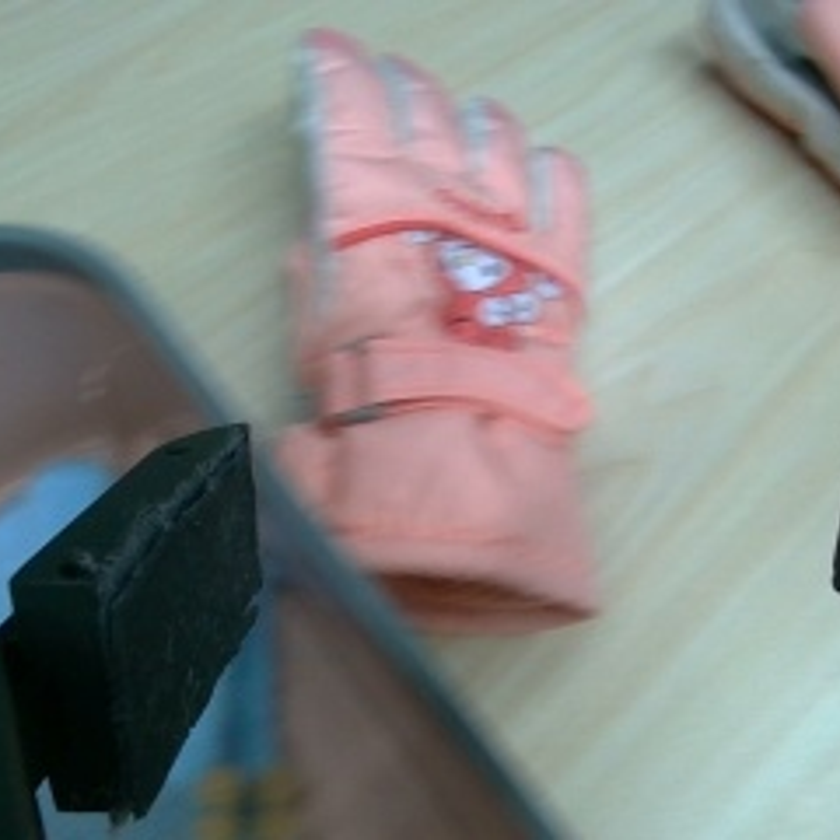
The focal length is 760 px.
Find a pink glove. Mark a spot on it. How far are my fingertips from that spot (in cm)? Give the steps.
Where the fingertips would meet: pixel (552, 463), depth ≈ 11.2 cm
Pink glove: pixel (439, 267), depth ≈ 22.9 cm
Forward = object depth − fingertip depth = 22.9 − 11.2 = 11.7 cm
Right of the fingertips ≈ -2.3 cm
Down from the fingertips ≈ -5.2 cm
Total distance = √(forward² + right² + down²) = √(11.7² + (-2.3)² + (-5.2)²) = 13.0 cm
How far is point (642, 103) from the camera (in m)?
0.326
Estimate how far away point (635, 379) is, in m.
0.264
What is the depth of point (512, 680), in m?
0.217
